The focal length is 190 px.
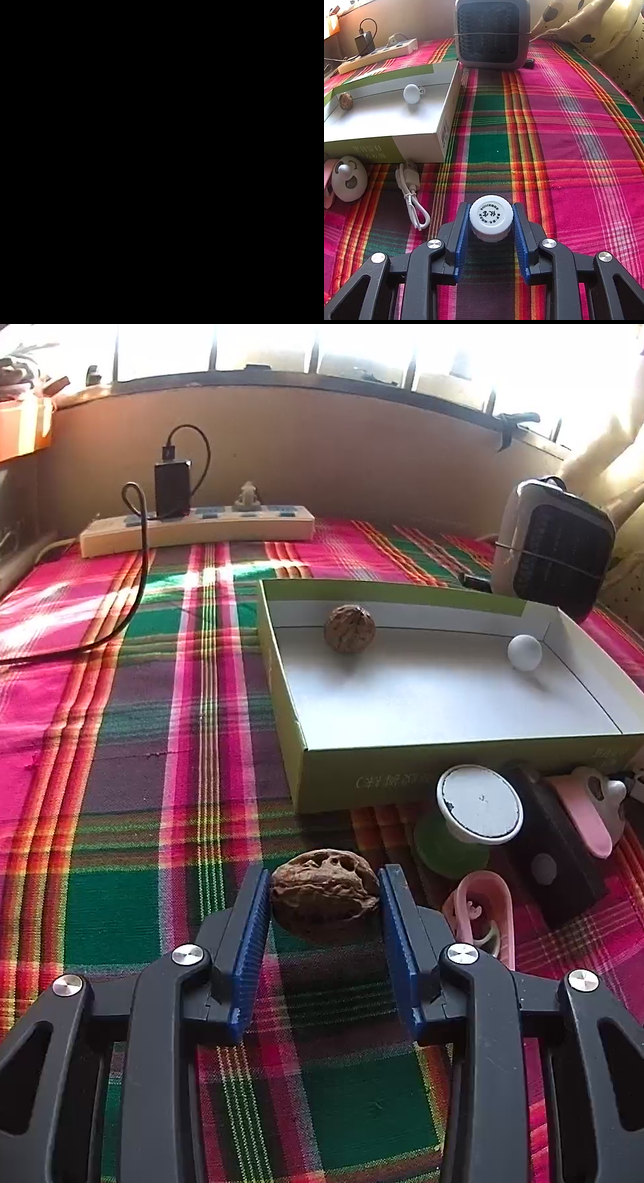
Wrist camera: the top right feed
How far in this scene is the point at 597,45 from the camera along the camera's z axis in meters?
0.39

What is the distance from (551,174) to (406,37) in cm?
57.5

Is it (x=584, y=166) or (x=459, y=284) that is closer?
(x=459, y=284)

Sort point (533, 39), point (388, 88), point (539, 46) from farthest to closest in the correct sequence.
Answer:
point (533, 39) → point (539, 46) → point (388, 88)

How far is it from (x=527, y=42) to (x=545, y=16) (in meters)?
0.28

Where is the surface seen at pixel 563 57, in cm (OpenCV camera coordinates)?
(17.0, -22.3, 33.9)

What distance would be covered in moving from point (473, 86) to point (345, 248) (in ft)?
0.79

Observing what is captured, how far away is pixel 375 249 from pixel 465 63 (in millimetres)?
282

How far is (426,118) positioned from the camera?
20.3cm

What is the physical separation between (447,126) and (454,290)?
135 mm

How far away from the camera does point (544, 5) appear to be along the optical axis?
0.39m

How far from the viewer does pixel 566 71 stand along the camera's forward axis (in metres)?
0.29

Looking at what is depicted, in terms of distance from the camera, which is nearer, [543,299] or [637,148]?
[543,299]

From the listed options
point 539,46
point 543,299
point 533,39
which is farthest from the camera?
point 533,39

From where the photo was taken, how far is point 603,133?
0.18m

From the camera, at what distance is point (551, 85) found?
0.811ft

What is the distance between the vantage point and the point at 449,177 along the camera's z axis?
0.504 feet

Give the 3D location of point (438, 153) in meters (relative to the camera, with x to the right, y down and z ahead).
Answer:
(-0.038, -0.006, 0.152)

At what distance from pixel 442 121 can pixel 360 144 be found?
0.08 metres

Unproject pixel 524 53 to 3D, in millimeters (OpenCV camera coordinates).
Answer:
(59, -159, 243)

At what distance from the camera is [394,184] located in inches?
5.92

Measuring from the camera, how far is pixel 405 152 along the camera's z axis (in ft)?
0.50

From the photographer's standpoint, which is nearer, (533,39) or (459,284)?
(459,284)
